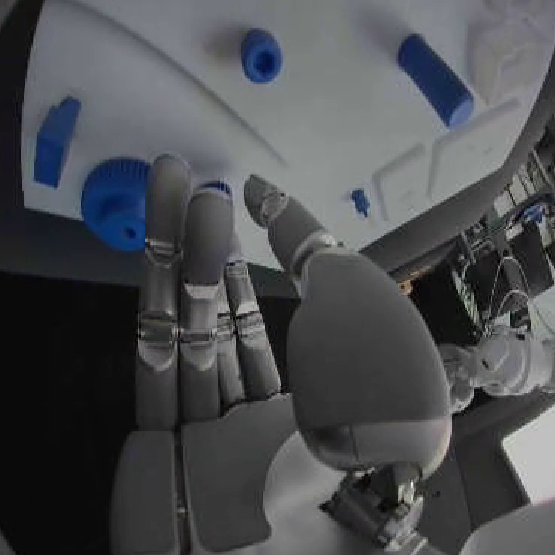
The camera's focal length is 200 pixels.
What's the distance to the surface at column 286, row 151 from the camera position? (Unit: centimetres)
The camera is 11.7 centimetres from the surface at column 286, row 151.
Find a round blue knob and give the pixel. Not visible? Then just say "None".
column 261, row 56
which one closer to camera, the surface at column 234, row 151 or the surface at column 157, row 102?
The surface at column 157, row 102 is in front.
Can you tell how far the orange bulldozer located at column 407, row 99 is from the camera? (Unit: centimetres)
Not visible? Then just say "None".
None
